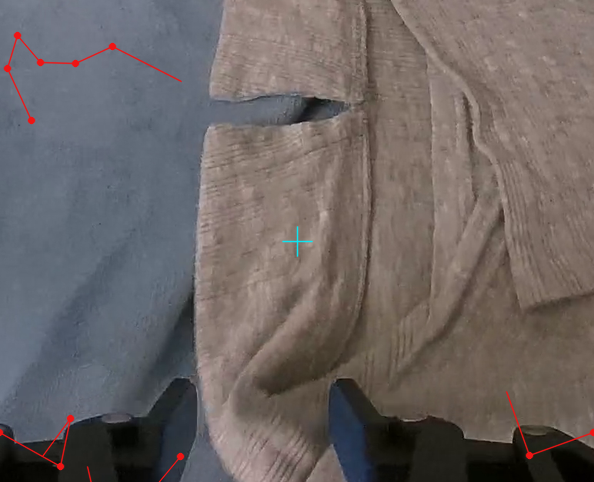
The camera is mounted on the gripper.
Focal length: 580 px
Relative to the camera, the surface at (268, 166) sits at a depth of 7.7 inches.
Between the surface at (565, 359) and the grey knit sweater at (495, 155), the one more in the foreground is the surface at (565, 359).
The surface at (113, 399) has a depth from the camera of 7.4 inches.
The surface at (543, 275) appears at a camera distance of 6.7 inches.
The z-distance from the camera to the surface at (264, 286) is 6.8 inches.
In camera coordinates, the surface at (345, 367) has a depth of 6.8 inches.
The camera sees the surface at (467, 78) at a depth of 7.9 inches.
